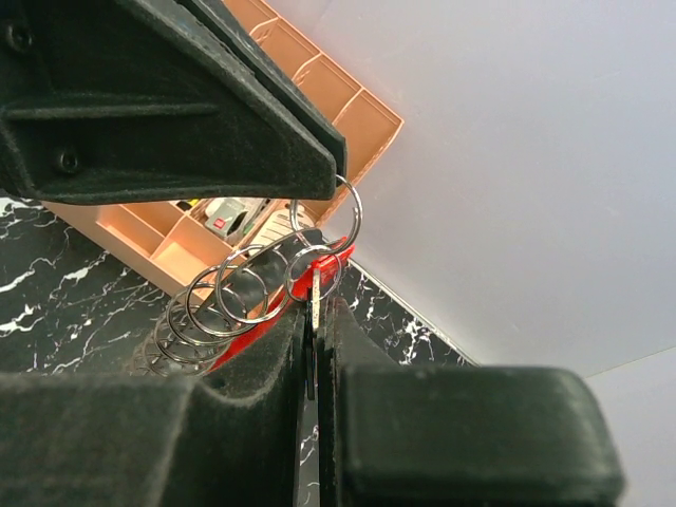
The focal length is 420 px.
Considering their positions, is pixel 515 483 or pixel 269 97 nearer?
pixel 515 483

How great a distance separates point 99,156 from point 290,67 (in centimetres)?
59.3

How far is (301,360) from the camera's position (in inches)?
4.29

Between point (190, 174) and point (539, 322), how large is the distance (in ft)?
2.57

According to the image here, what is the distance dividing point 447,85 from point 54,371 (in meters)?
0.63

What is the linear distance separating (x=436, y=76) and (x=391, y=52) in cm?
7.8

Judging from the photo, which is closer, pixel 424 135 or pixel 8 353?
pixel 8 353

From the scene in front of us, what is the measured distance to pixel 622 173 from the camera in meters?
0.58

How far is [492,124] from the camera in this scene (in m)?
0.62

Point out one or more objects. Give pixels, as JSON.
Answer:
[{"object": "keys", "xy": [314, 287]}, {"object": "keyring", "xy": [238, 294]}]

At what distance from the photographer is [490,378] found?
0.03 meters

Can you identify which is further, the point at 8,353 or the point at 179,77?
the point at 8,353

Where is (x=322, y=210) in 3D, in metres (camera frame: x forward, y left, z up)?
(0.790, 0.031, 0.089)

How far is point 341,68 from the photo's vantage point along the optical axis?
0.63m

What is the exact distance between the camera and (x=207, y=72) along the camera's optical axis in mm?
98

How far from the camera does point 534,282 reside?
0.73 metres

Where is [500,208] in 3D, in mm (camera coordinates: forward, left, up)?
(682, -266, 80)

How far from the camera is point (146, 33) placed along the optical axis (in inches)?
3.74
